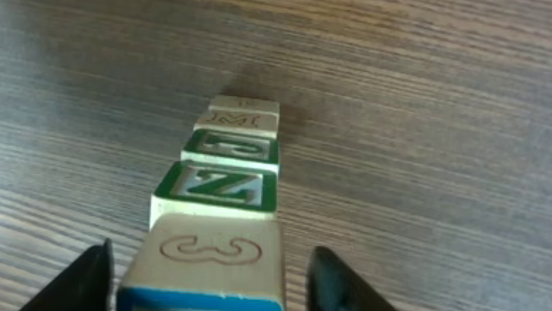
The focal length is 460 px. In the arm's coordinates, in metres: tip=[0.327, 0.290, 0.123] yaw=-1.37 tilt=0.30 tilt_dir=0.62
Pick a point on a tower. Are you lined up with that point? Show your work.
Tower: at (204, 218)
Spot straight below the gripper: (209, 269)
Offset right in the image: about -0.003 m
Offset up in the image: about 0.006 m
Image right, in the arm's axes = (cos(yaw), sin(yaw)) = (cos(-1.37), sin(-1.37)) = (0.199, -0.980)
Image up, in the arm's axes = (-sin(yaw), cos(yaw)) = (0.980, 0.199)
Move = offset right * image right + offset up * image up = -0.003 * (0.199, -0.980) + 0.006 * (0.980, 0.199) = (0.005, 0.004) m
Goal = tip + move = (0.327, 0.290) + (0.005, 0.004) = (0.332, 0.294) m
Length of the move = sqrt(0.005^2 + 0.004^2) = 0.006 m
Lined up (within 0.02 m)? 0.006 < 0.02, so yes
